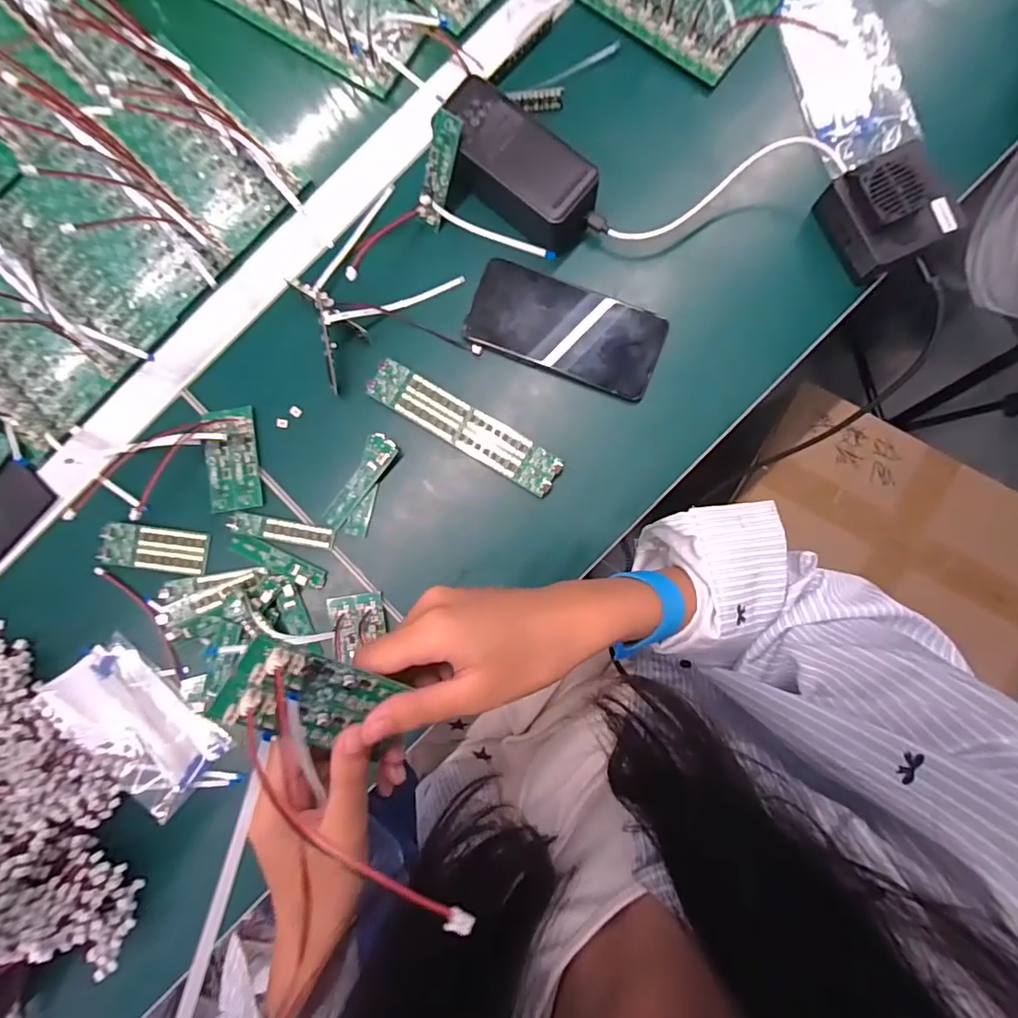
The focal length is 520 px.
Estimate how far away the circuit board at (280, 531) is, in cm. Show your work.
Opposite edges: (226, 521), (334, 541)
Actual span ≈ 9.0 cm
Span in the image = √((334 − 226)² + (541 − 521)²) = 110 px
Distance = focal length × actual span / span in the image = 520 × 9.0 / 110 = 42.5 cm
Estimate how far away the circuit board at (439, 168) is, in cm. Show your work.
Opposite edges: (449, 110), (432, 228)
Actual span ≈ 9.3 cm
Span in the image = √((449 − 432)² + (228 − 110)²) = 119 px
Distance = focal length × actual span / span in the image = 520 × 9.3 / 119 = 40.6 cm
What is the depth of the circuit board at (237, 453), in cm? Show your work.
Opposite edges: (225, 410), (238, 511)
Actual span ≈ 8.5 cm
Span in the image = √((238 − 225)² + (511 − 410)²) = 102 px
Distance = focal length × actual span / span in the image = 520 × 8.5 / 102 = 43.3 cm
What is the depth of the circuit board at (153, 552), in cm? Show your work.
Opposite edges: (99, 541), (208, 555)
Actual span ≈ 9.1 cm
Span in the image = √((208 − 99)² + (555 − 541)²) = 110 px
Distance = focal length × actual span / span in the image = 520 × 9.1 / 110 = 43.0 cm
